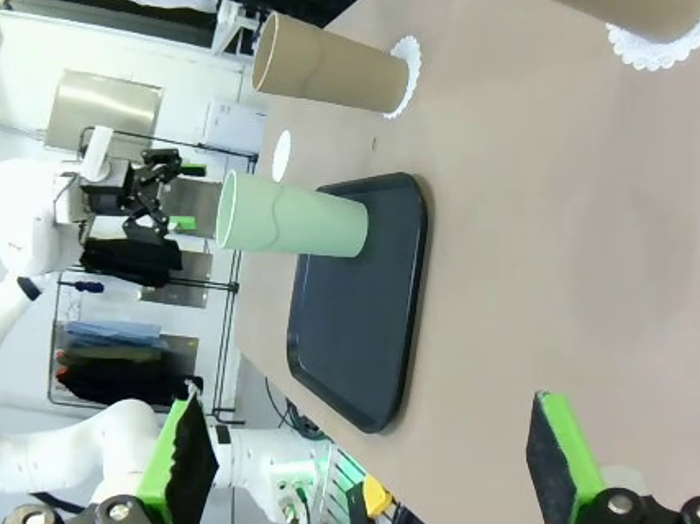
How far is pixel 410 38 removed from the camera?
2.064 feet

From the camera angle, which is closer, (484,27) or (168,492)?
(168,492)

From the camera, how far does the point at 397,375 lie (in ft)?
1.776

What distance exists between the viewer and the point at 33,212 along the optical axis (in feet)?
2.459

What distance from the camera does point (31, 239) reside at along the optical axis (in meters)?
0.759

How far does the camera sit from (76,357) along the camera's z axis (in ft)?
13.017

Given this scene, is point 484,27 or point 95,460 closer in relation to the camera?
point 484,27

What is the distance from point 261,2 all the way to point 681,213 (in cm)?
248.7

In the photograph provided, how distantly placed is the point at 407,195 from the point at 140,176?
411 millimetres

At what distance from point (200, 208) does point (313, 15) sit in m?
1.960

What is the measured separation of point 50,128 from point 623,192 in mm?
4479

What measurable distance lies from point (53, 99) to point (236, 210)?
417.6 cm

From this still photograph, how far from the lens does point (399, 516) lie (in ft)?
2.537

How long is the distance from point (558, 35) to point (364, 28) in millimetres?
415

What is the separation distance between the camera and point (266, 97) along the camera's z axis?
14.988 feet

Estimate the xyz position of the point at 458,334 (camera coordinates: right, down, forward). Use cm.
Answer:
(8.9, 6.1, 48.3)

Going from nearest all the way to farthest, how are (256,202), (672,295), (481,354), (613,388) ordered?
1. (672,295)
2. (613,388)
3. (481,354)
4. (256,202)

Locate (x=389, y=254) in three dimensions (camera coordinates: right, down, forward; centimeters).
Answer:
(4.0, -0.7, 59.9)

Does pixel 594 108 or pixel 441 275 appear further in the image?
pixel 441 275

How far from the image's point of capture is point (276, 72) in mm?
567

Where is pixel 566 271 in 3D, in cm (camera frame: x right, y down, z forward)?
(14.3, 0.7, 37.5)

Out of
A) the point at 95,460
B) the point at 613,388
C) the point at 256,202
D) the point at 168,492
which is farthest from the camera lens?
the point at 95,460

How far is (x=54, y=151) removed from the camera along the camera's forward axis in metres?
4.010
